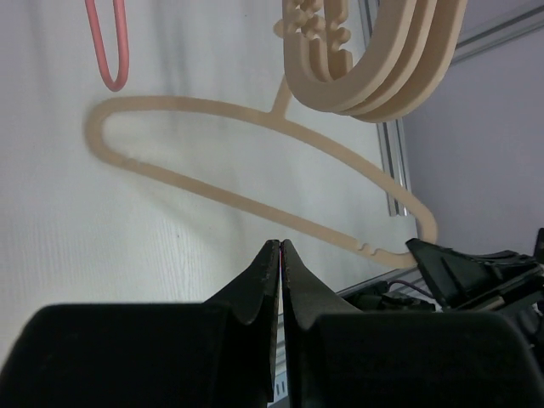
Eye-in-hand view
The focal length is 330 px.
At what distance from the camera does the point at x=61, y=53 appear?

15.1 in.

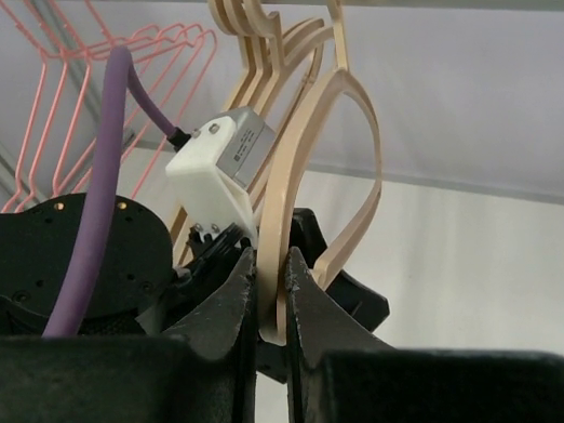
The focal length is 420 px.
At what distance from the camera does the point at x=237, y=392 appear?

2.0 in.

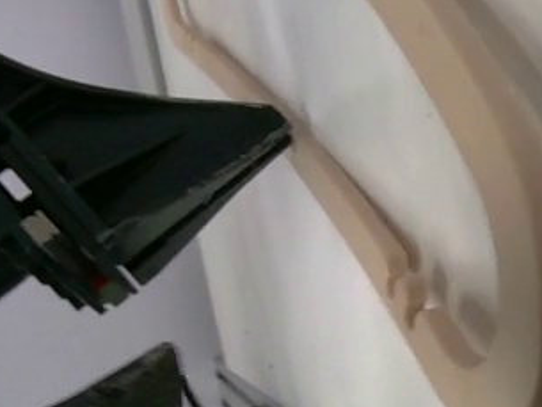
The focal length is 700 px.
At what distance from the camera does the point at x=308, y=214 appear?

11.6 in.

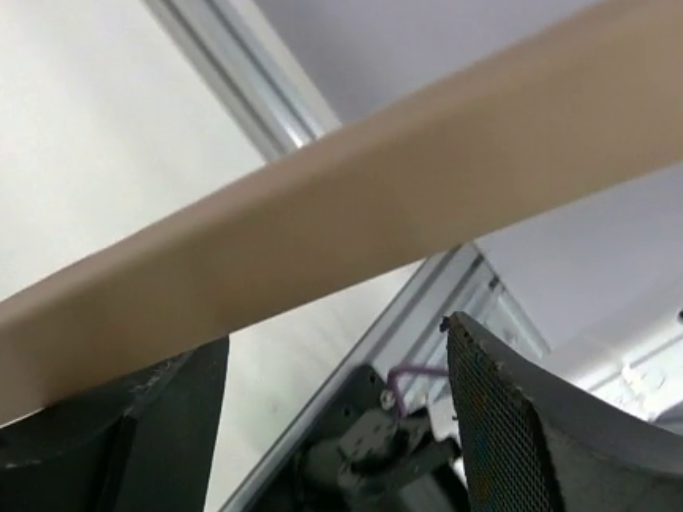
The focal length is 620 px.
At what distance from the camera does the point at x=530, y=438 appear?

3.3 in.

